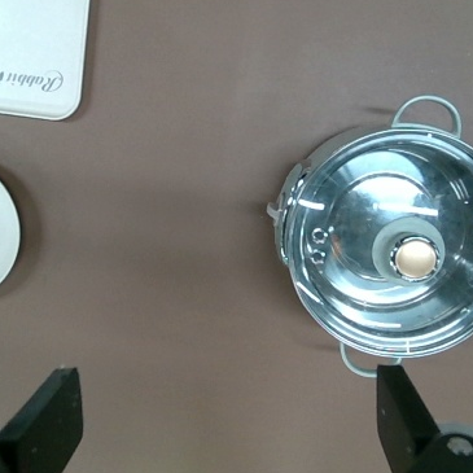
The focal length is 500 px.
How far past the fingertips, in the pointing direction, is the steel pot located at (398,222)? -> roughly 31.6 centimeters
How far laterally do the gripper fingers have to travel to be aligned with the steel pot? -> 14.4 centimeters to the right
